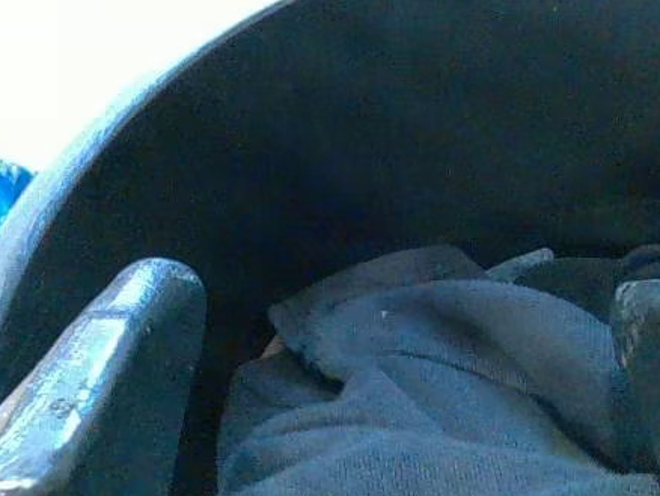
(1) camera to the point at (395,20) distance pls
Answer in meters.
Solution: 0.182 m
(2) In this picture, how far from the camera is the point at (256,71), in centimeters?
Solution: 16.9 cm
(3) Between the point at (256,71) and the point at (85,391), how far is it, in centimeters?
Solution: 12.1 cm
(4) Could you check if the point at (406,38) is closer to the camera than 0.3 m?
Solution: yep
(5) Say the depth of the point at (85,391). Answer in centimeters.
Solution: 6.6 cm
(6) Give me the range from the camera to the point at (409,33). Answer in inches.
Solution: 7.4 in
